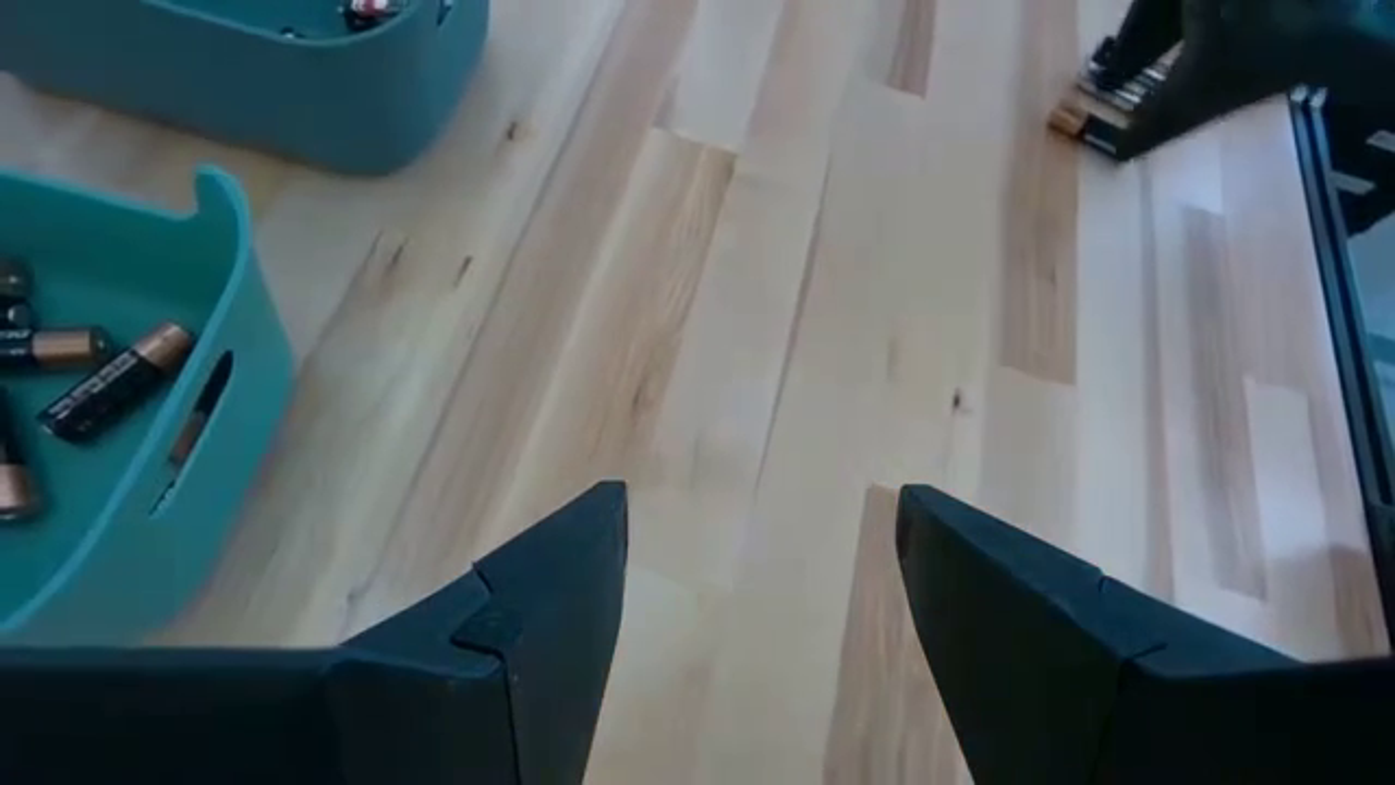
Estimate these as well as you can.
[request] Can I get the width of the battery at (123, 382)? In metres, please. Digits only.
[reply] 0.016
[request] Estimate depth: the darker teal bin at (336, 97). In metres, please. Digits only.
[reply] 0.250
